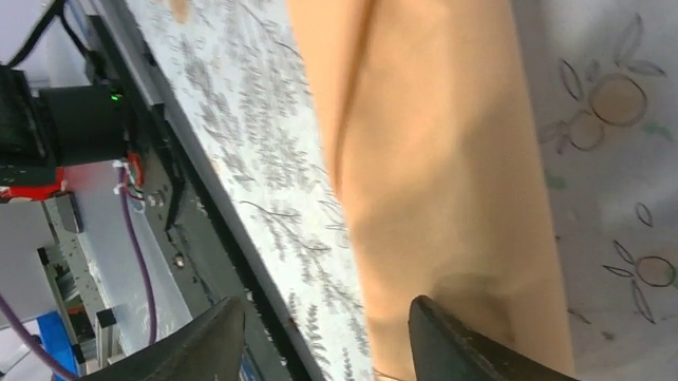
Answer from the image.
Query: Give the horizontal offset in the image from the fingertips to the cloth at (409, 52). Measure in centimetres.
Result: 2.4 cm to the right.
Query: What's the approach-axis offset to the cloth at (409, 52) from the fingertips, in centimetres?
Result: 4.5 cm.
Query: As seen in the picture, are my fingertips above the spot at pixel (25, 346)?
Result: Yes.
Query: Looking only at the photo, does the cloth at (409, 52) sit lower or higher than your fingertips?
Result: Higher.
